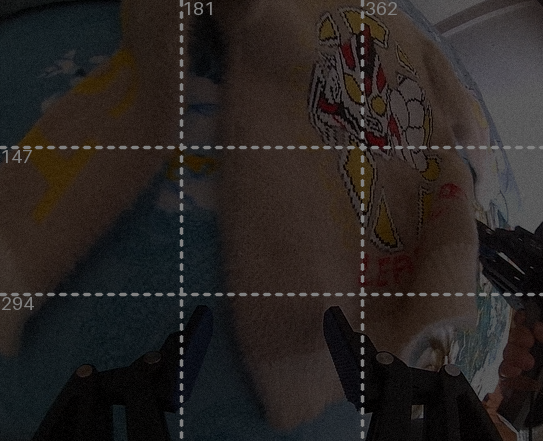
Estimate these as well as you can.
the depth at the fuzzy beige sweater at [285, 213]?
about 5.4 in

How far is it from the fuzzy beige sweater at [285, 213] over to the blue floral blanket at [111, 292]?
about 4.1 in

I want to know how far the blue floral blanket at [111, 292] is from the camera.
about 3.9 in

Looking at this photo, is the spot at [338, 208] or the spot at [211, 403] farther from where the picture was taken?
the spot at [338, 208]

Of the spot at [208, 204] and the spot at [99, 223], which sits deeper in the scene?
the spot at [208, 204]

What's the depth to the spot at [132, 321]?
about 4.0 in

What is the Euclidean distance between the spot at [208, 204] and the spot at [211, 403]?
about 4.5 in

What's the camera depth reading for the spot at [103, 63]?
about 4.3 in

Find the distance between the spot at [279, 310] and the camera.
about 4.8 in

